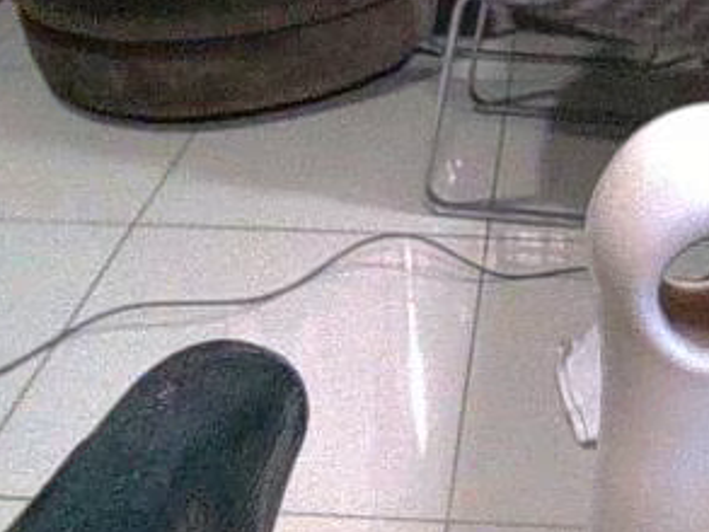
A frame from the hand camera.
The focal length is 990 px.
Prompt: Depth of pixel column 226, row 349 from the viewer? Round it. Reply in plain English.
Response: The z-distance from the camera to pixel column 226, row 349 is 11 cm.

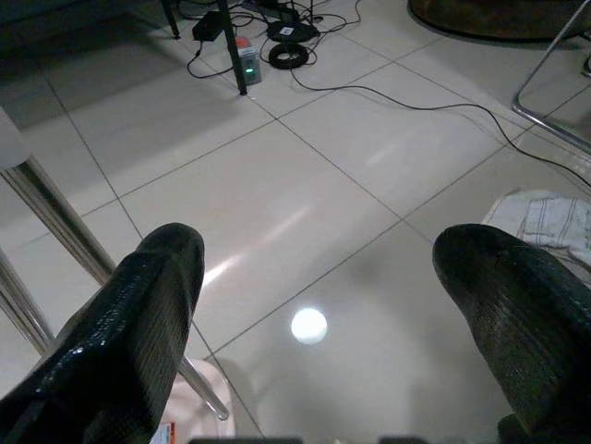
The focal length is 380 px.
Prompt: Depth of pixel column 128, row 194 from the viewer? Round it. Reply in plain English.
Response: The z-distance from the camera to pixel column 128, row 194 is 102 cm.

